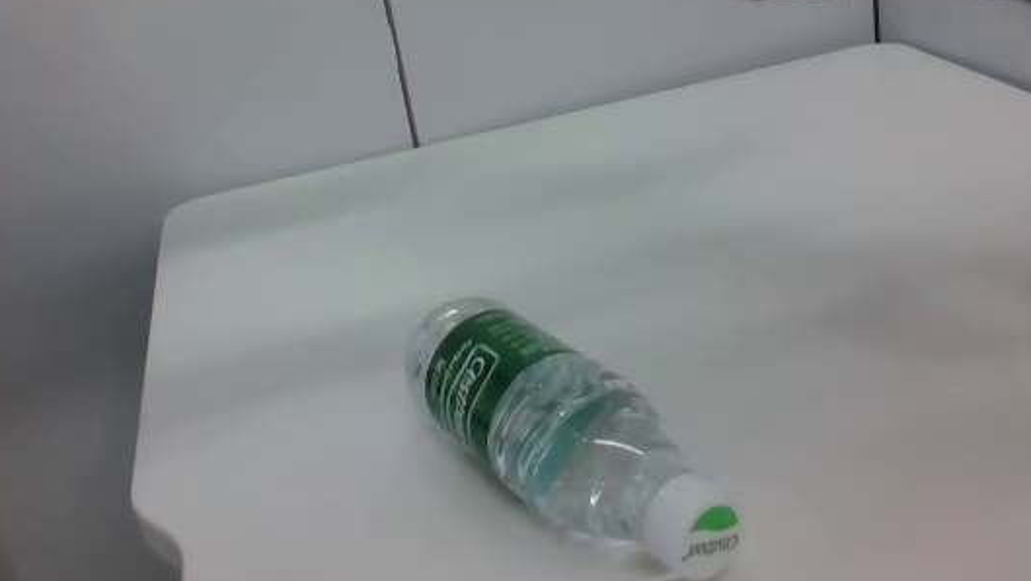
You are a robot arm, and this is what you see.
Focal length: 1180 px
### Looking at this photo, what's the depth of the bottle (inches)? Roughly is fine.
The z-distance from the camera to the bottle is 17 in.

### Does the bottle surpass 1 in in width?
yes

